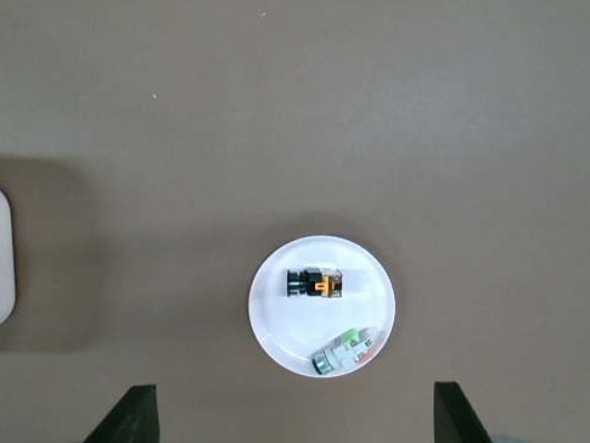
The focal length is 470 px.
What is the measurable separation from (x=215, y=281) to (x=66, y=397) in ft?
0.869

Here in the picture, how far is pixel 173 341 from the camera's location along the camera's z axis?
0.632 metres

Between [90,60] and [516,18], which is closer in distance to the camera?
[516,18]

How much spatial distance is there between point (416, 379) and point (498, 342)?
11.6 cm

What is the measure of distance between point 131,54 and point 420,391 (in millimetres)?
565

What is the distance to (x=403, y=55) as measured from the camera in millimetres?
562

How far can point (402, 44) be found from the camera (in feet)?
1.838

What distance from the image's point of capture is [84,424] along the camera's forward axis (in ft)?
2.155

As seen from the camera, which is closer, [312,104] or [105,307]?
[312,104]

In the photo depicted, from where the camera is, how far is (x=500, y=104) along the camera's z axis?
55.8cm

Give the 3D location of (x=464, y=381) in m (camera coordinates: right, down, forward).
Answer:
(0.222, 0.211, 0.604)

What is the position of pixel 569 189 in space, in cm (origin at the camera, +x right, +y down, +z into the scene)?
(34.2, -4.0, 56.2)

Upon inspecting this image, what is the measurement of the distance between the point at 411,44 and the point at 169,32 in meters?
0.295

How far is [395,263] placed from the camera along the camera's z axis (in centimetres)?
59.4

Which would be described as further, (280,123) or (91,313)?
(91,313)

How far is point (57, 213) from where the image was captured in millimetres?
625

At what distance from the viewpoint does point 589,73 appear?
21.40 inches

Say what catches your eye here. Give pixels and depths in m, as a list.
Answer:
- orange switch [318, 285]: 0.564 m
- small white plate [286, 329]: 0.613 m
